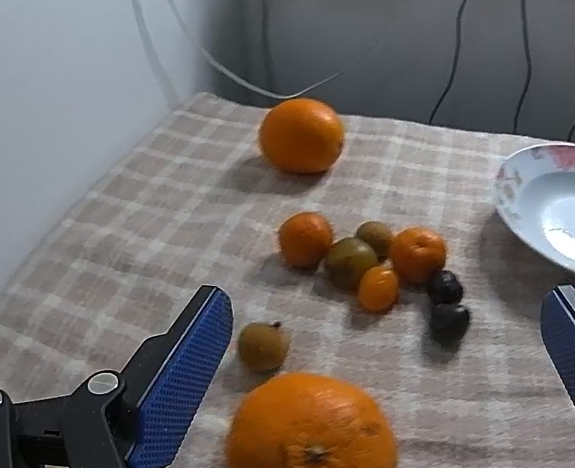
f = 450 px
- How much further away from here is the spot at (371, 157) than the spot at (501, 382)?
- 7 inches.
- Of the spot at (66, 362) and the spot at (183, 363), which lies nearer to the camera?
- The spot at (183, 363).
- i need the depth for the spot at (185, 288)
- 12 inches.
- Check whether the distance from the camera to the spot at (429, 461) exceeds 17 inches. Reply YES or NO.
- NO.
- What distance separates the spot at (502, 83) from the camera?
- 20 inches.
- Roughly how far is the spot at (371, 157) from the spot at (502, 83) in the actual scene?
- 10 inches.
